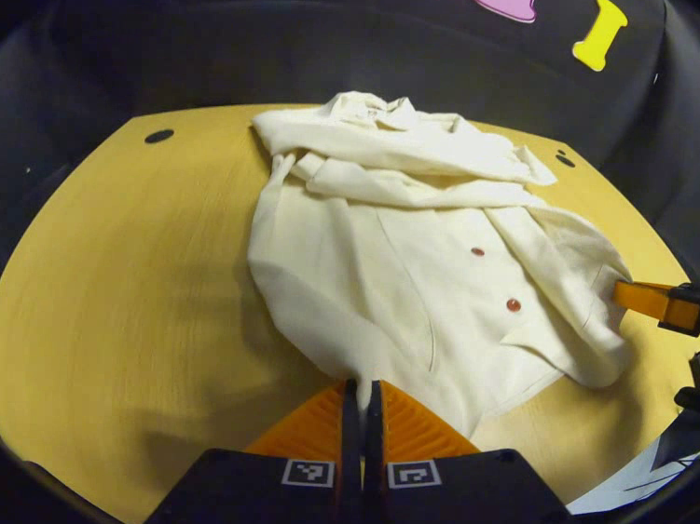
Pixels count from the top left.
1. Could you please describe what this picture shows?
A cream garment with reddish-brown buttons lies partly folded on a light wooden table while orange-tipped grippers hold it at its edges, with a dark backdrop behind.
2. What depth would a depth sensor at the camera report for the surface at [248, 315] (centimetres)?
That's 21.3 centimeters.
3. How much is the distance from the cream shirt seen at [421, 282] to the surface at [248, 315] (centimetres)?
It comes to 13.8 centimeters.
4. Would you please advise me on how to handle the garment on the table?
Grip it gently by the edges and move it slowly so the fabric doesn't snag or bunch up.
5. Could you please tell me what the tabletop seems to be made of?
Wood or wood-look laminate
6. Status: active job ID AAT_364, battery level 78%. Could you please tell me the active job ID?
AAT_364
